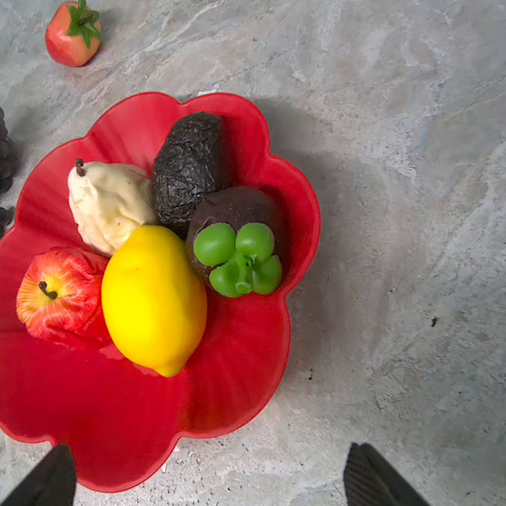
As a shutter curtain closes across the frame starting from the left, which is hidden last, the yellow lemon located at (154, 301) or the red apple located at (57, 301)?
The yellow lemon

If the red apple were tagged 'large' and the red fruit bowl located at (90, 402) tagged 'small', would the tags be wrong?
Yes

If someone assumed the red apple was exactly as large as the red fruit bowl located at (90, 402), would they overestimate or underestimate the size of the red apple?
Overestimate

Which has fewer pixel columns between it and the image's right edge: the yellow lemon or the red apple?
The yellow lemon

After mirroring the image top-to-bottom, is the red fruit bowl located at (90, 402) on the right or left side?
Left

